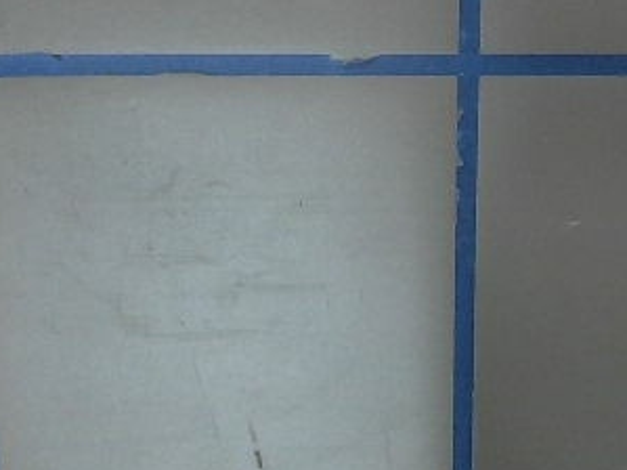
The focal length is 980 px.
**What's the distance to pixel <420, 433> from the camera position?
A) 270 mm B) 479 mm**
B

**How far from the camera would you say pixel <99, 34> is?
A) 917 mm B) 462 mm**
B

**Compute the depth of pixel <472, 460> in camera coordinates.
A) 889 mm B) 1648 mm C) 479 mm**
C

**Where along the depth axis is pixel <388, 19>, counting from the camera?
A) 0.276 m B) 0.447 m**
B

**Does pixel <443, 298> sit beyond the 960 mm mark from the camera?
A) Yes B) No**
B

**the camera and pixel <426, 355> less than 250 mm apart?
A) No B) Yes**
A

